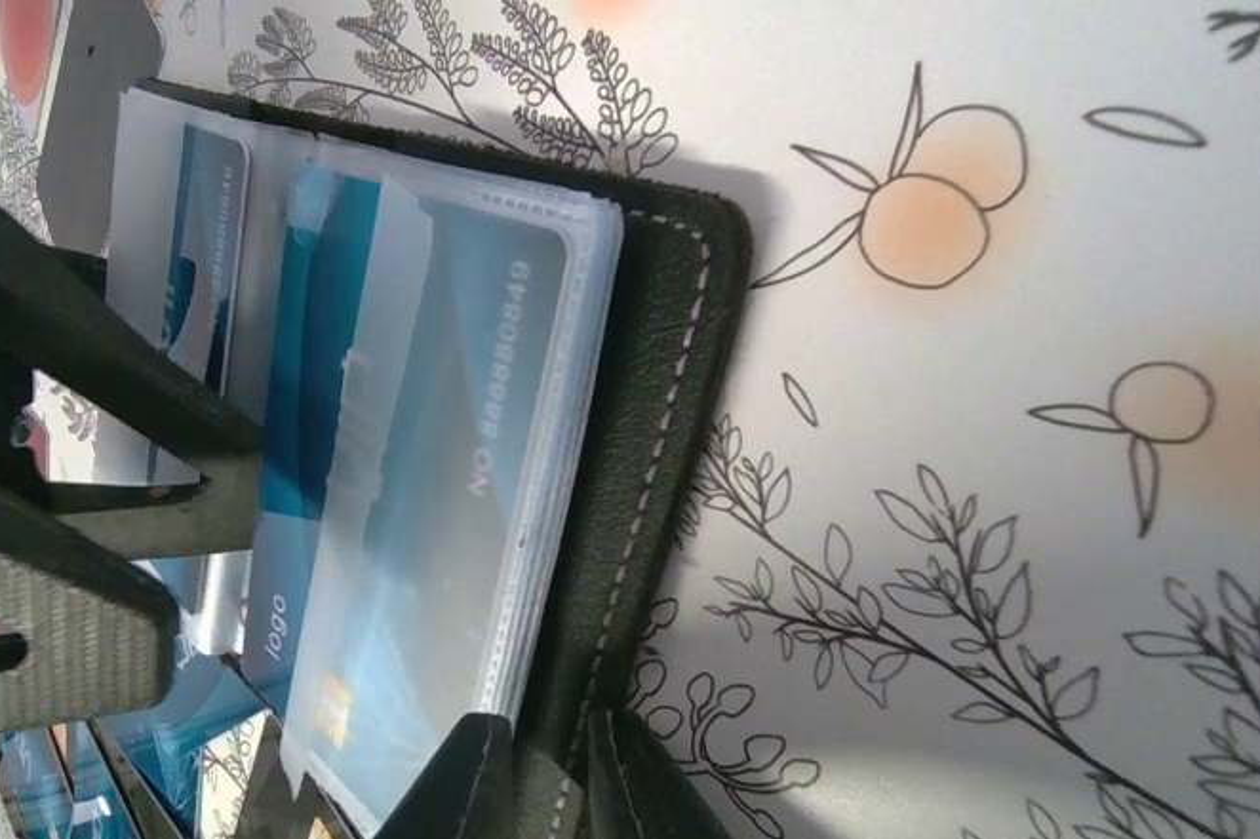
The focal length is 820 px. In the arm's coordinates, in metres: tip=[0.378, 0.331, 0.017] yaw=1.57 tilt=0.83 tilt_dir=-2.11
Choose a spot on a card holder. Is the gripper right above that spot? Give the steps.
Card holder: at (686, 246)
Going straight down, the gripper lands at: (565, 753)
Gap right in the image: about 0.018 m
Gap up in the image: about 0.056 m
Image right, in the arm's axes = (cos(yaw), sin(yaw)) = (cos(1.57), sin(1.57)) = (0.001, 1.000)
Image up, in the arm's axes = (-sin(yaw), cos(yaw)) = (-1.000, 0.001)
Move = gap right * image right + gap up * image up = 0.018 * (0.001, 1.000) + 0.056 * (-1.000, 0.001) = (-0.056, 0.018) m
Goal = tip + move = (0.378, 0.331) + (-0.056, 0.018) = (0.322, 0.349) m
Distance to move = sqrt((-0.056)^2 + 0.018^2) = 0.059 m
Lined up (within 0.02 m)? 0.059 >= 0.02, so no
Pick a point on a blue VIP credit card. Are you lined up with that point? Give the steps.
Blue VIP credit card: at (208, 210)
Going straight down, the gripper lands at: (565, 753)
Gap right in the image: about -0.077 m
Gap up in the image: about 0.077 m
Image right, in the arm's axes = (cos(yaw), sin(yaw)) = (cos(1.57), sin(1.57)) = (0.001, 1.000)
Image up, in the arm's axes = (-sin(yaw), cos(yaw)) = (-1.000, 0.001)
Move = gap right * image right + gap up * image up = -0.077 * (0.001, 1.000) + 0.077 * (-1.000, 0.001) = (-0.077, -0.077) m
Goal = tip + move = (0.378, 0.331) + (-0.077, -0.077) = (0.301, 0.254) m
Distance to move = sqrt((-0.077)^2 + (-0.077)^2) = 0.109 m
Lined up (within 0.02 m)? 0.109 >= 0.02, so no
